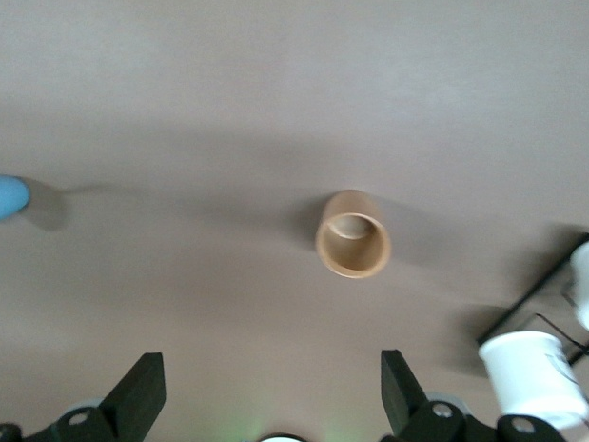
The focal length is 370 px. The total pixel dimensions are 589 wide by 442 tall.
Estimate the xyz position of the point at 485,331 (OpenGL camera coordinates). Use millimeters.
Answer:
(296, -172, -563)

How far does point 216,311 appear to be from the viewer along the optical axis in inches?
24.50

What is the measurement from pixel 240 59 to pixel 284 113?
0.093 m

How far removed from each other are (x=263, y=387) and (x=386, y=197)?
403 mm

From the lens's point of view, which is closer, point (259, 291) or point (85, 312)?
point (259, 291)

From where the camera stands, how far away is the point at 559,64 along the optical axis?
0.442 m

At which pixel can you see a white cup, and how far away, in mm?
(532, 377), 420 mm

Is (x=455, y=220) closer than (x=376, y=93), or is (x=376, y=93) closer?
(x=376, y=93)

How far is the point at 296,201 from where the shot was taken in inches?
21.43

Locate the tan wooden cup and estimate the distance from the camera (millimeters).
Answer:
[352,234], 535 millimeters

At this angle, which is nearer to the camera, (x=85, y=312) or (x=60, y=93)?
(x=60, y=93)

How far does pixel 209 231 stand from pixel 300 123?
0.219 m

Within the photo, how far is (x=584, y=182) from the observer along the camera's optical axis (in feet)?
1.569

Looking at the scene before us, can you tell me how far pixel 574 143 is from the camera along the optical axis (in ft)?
1.529

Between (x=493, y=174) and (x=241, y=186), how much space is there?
35.3 cm

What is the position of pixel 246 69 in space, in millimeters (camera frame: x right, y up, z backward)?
(-64, 206, -498)

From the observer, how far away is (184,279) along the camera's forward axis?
613mm

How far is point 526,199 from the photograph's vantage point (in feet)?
1.625

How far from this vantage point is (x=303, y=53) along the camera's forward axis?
482mm

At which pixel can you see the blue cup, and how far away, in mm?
(7, 197), 554 mm
